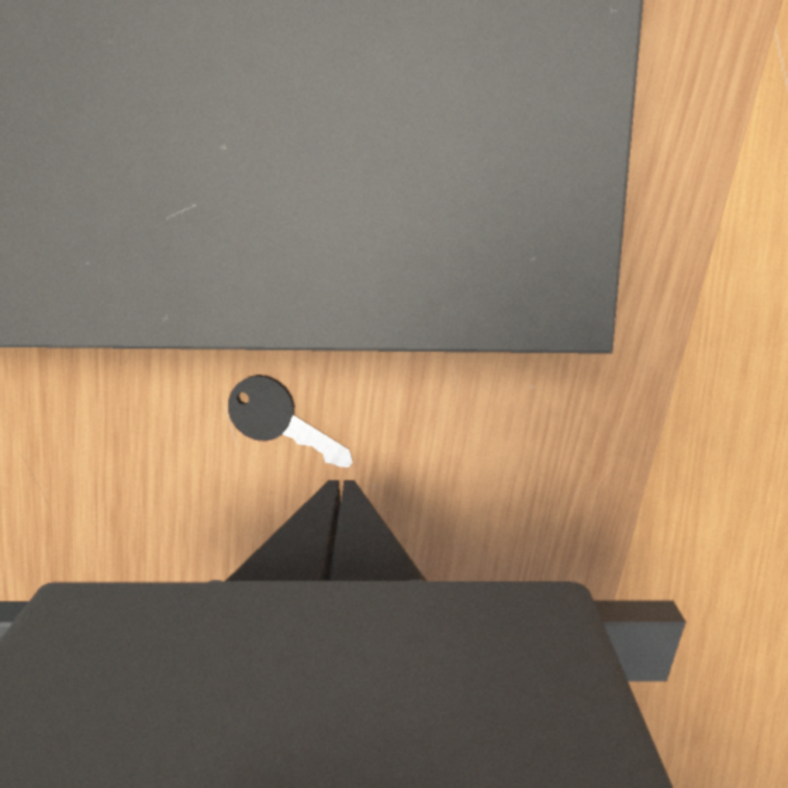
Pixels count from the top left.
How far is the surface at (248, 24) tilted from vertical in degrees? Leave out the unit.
90

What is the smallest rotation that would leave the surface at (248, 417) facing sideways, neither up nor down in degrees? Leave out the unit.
90

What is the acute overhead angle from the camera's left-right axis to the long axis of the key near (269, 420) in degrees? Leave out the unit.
22

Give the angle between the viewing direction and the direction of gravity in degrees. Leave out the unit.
16

